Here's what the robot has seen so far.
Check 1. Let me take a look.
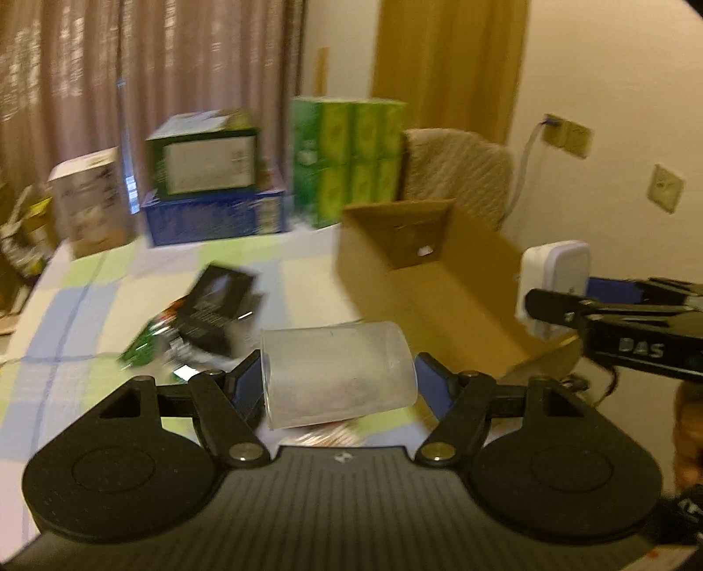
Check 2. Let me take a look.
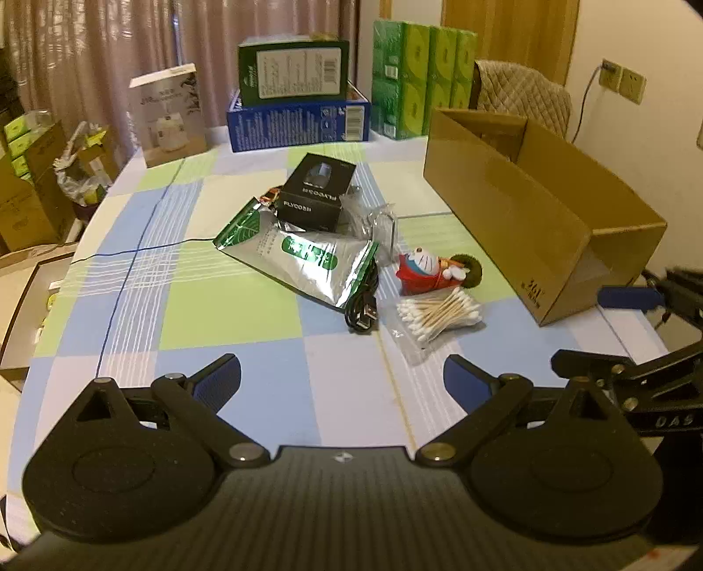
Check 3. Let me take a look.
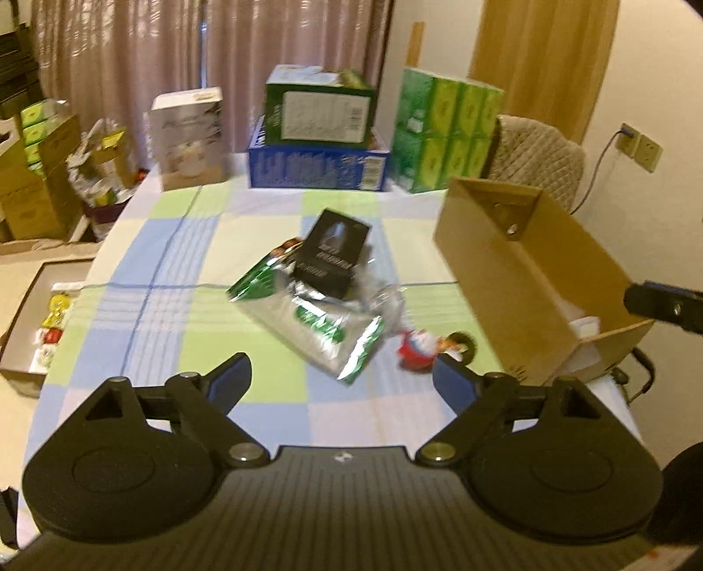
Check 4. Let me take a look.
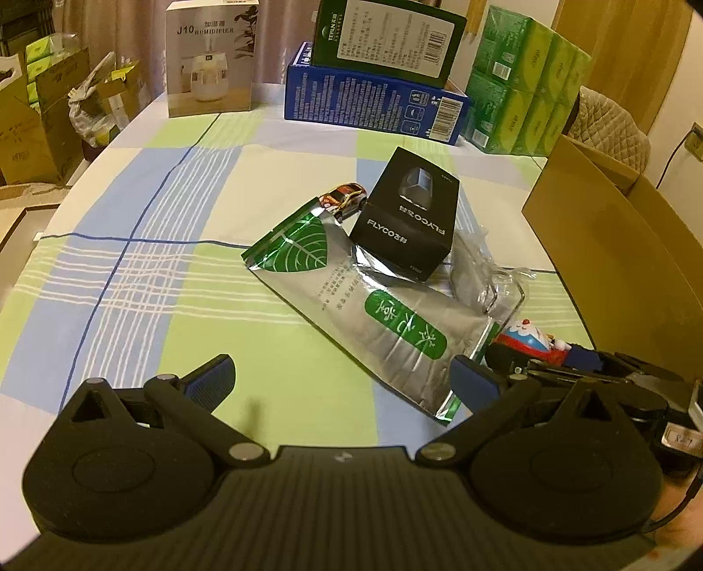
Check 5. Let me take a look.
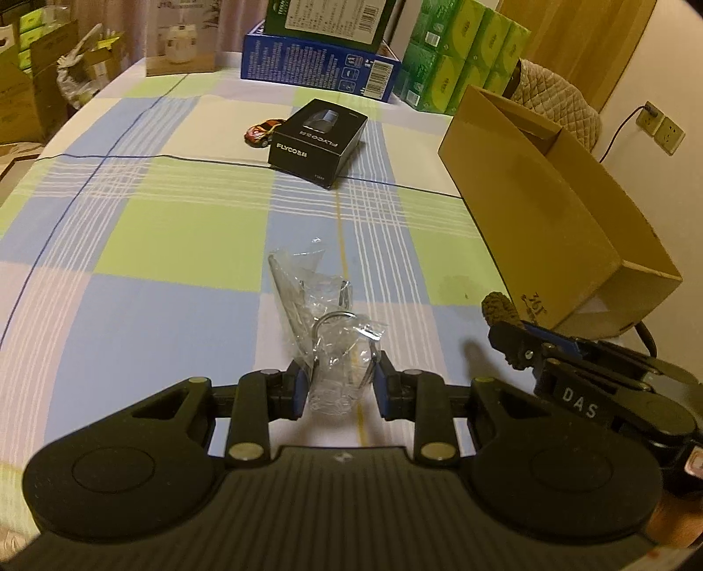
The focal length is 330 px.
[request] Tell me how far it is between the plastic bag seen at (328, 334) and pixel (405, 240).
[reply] Roughly 21 cm
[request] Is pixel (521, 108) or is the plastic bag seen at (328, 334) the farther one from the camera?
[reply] Pixel (521, 108)
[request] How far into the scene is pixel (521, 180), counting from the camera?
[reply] Roughly 30 cm
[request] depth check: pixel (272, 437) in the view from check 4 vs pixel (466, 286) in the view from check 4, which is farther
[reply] Pixel (466, 286) in the view from check 4
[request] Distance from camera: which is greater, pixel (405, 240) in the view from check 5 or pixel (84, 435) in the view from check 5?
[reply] Pixel (405, 240) in the view from check 5
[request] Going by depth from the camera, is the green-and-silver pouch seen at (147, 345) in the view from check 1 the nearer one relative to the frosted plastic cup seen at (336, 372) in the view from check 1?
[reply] No
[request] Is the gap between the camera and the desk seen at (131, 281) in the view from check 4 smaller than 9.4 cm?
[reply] No
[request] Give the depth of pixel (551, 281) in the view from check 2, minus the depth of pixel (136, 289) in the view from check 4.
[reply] 6 cm
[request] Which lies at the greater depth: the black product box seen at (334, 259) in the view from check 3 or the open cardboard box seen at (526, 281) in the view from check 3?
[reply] The black product box
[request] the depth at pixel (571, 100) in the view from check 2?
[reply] Roughly 77 cm
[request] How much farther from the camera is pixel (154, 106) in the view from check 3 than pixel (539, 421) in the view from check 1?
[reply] 41 cm
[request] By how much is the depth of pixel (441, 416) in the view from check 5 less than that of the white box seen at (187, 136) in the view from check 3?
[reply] 46 cm
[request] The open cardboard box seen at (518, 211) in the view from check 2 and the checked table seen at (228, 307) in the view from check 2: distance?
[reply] Roughly 33 cm
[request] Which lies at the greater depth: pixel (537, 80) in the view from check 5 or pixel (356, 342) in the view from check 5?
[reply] Pixel (537, 80) in the view from check 5
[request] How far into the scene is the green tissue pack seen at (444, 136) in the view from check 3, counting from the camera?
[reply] Roughly 63 cm
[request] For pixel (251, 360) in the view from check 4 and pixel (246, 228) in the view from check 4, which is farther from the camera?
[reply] Pixel (246, 228) in the view from check 4
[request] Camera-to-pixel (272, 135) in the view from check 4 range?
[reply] Roughly 41 cm
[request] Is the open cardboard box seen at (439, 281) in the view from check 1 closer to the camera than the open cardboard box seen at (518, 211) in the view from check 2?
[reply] No
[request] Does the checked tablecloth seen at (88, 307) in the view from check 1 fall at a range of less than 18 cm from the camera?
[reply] No
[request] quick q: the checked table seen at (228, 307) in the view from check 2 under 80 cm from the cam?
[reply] Yes
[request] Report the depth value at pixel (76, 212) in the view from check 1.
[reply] Roughly 47 cm
